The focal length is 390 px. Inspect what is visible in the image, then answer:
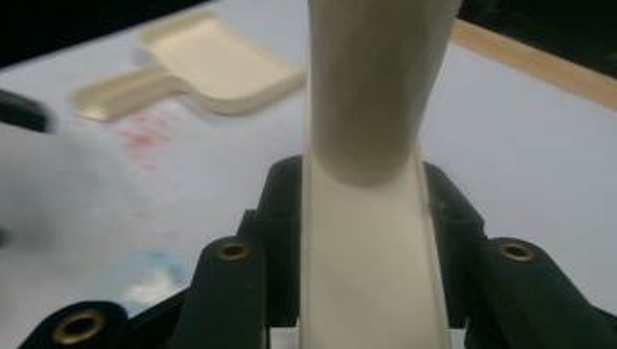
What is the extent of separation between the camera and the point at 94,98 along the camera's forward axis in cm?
33.2

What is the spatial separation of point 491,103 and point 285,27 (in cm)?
24.1

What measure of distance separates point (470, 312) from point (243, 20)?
45.3cm

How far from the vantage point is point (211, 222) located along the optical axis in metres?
0.26

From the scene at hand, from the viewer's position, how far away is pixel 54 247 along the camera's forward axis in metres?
0.25

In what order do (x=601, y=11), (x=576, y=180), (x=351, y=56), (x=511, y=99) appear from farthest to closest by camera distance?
(x=601, y=11) → (x=511, y=99) → (x=576, y=180) → (x=351, y=56)

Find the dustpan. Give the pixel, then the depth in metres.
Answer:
[200, 62], 0.397 metres

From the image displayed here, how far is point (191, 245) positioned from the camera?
0.817 feet

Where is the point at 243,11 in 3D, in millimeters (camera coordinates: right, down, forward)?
(-78, -197, 477)

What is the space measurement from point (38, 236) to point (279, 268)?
24.3cm

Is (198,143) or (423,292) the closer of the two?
(423,292)

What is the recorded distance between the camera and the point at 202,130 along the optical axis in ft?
1.07

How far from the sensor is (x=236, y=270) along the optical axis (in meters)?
0.07

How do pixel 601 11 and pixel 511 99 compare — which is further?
pixel 601 11

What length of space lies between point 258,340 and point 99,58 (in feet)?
1.41

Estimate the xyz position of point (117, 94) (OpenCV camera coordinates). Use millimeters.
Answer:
(-159, -67, 331)

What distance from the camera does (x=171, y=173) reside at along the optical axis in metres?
0.29

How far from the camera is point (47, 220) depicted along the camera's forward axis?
0.863 feet

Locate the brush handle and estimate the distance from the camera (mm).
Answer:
(373,143), 82 mm
